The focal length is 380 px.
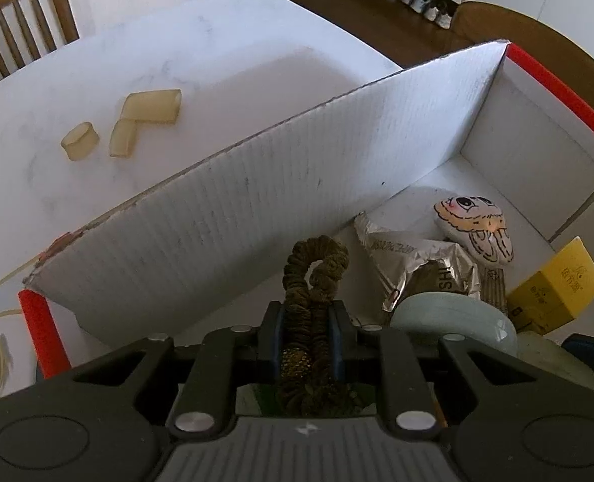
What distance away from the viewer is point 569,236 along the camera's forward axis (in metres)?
0.219

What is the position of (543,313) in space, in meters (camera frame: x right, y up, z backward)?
(0.122, -0.038, -0.157)

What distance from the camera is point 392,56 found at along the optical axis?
63.47 inches

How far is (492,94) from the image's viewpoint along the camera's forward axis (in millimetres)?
219

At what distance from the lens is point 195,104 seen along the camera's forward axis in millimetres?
303

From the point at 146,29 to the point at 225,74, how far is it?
151 millimetres

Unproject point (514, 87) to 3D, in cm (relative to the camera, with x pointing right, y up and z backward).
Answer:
(14.0, 9.8, -20.0)

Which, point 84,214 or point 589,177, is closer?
point 589,177

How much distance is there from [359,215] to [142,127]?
193mm

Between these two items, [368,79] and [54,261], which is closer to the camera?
[54,261]

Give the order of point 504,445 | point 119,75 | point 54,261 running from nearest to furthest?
point 504,445
point 54,261
point 119,75

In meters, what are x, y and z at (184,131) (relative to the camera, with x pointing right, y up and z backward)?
(-0.092, 0.088, -0.288)

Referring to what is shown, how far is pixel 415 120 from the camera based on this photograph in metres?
0.195

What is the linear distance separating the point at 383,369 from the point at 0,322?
0.866 feet

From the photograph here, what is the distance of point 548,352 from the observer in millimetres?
136

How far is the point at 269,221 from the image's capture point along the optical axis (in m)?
0.181

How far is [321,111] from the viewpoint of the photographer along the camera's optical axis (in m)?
0.145

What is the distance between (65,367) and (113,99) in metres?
0.289

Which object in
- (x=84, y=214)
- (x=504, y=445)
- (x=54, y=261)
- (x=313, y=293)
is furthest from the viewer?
(x=84, y=214)

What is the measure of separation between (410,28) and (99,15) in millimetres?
1568

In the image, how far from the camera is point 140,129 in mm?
287

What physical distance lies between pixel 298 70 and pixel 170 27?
17.5 cm

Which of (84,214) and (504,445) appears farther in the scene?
(84,214)
